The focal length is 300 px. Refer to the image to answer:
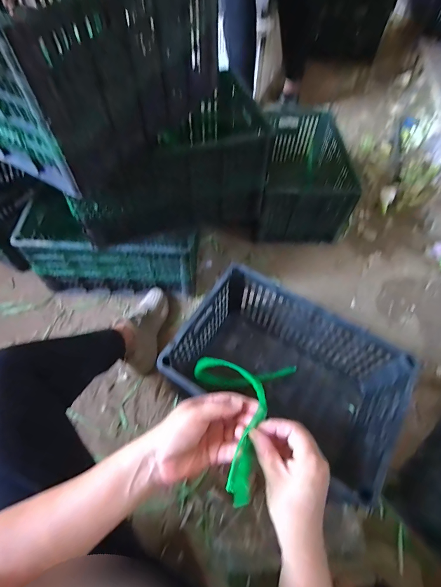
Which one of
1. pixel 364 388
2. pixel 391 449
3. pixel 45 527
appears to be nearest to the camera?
pixel 45 527

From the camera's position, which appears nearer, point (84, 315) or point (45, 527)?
point (45, 527)

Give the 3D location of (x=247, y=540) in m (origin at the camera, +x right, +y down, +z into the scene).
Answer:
(0.056, 0.508, 0.617)

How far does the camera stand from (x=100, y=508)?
0.934ft

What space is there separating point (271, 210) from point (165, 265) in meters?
0.40

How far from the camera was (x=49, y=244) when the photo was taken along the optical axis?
748 millimetres

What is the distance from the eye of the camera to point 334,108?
5.342ft

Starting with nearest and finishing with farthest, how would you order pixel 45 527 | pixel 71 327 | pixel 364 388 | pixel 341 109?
pixel 45 527
pixel 364 388
pixel 71 327
pixel 341 109

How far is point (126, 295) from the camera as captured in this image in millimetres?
935

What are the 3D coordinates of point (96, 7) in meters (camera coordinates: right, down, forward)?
(-0.152, -0.350, 0.367)

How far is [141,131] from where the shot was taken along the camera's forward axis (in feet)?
1.79

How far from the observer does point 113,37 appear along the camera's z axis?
0.41 metres

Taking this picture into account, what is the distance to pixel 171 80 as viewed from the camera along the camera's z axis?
0.56 m

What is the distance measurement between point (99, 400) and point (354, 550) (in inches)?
25.20

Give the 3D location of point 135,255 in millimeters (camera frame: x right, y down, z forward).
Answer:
(-215, -96, 764)

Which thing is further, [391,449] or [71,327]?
[71,327]

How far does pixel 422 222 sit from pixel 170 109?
1039mm

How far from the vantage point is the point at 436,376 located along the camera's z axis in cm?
83.7

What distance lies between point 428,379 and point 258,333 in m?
0.49

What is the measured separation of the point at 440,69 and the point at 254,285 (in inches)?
82.44

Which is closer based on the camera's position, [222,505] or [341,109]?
[222,505]

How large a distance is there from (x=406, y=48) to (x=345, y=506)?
9.139ft

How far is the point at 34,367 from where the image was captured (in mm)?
490
